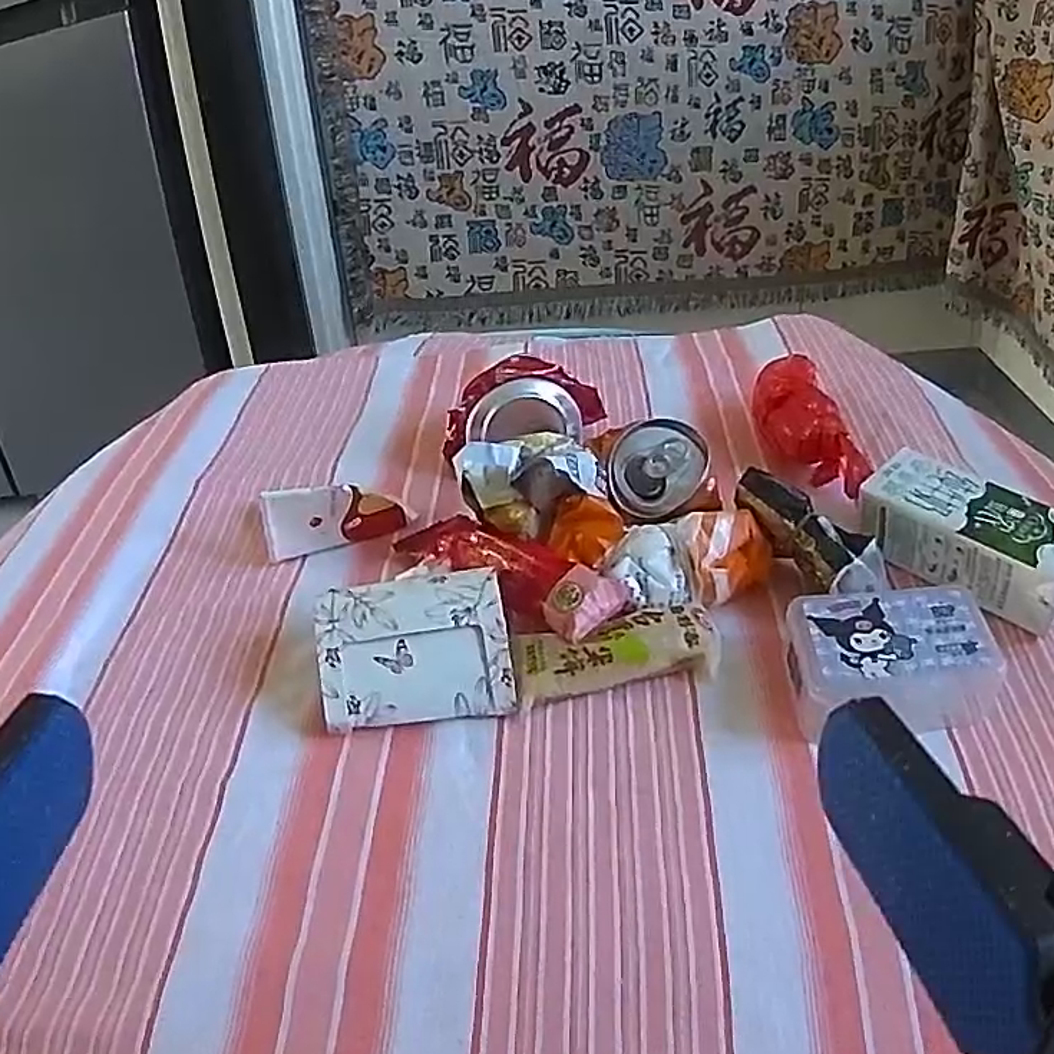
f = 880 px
Suppose I mirror this picture across its vertical axis. Would the red wrapper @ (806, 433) then appear on the left or right? left
Using clock directions with 12 straight ahead, is the red wrapper nearer 3 o'clock or 9 o'clock for someone in front of the camera facing it? 9 o'clock
